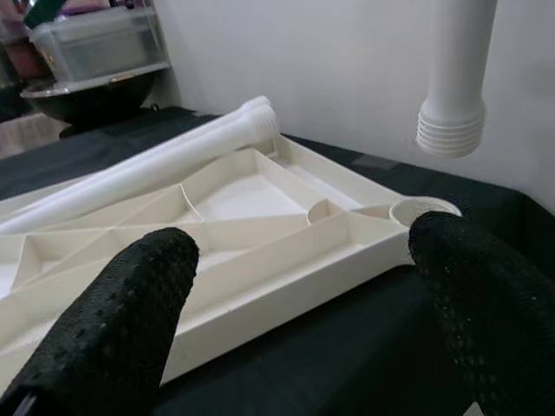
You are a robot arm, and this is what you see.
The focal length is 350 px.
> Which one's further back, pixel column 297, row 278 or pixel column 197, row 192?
Pixel column 197, row 192.
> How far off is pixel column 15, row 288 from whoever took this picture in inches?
12 inches.
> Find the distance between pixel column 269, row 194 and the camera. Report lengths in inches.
16 inches.
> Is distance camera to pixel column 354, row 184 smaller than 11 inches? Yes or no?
No.
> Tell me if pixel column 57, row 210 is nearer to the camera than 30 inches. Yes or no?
Yes.
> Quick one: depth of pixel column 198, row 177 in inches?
16 inches.
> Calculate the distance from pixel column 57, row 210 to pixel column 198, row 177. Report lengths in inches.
6 inches.
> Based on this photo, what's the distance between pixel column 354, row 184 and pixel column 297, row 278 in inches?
7 inches.
